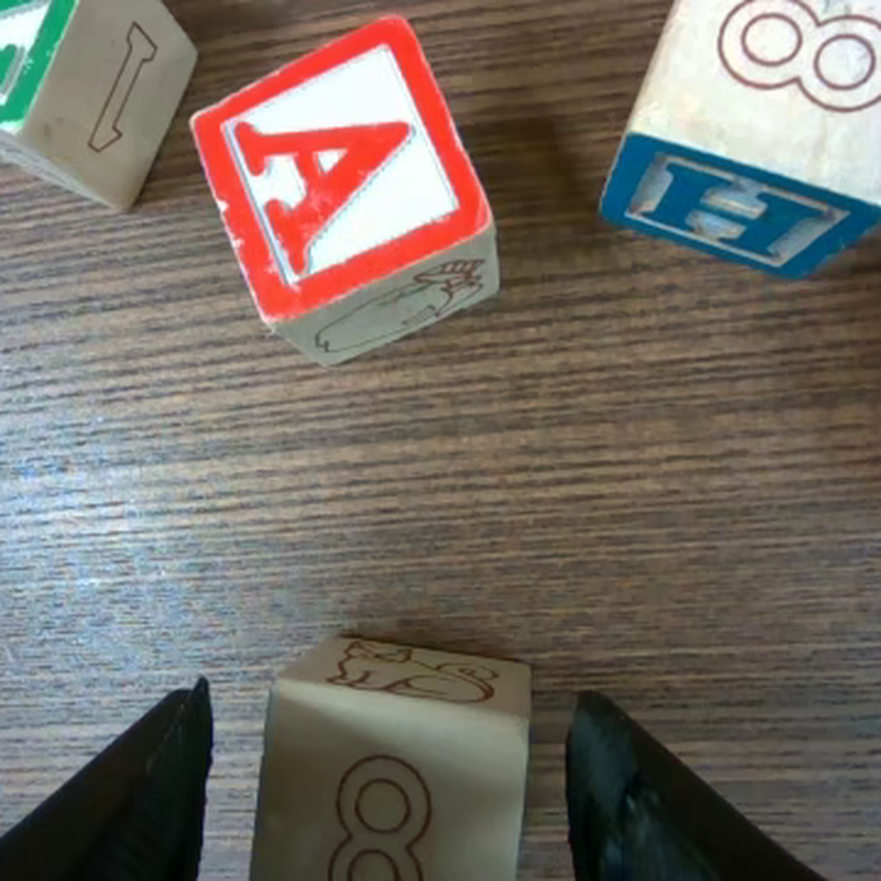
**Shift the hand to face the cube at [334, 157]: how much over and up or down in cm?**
Left 0.7 cm and up 6.2 cm

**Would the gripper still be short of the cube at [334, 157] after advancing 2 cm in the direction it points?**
Yes

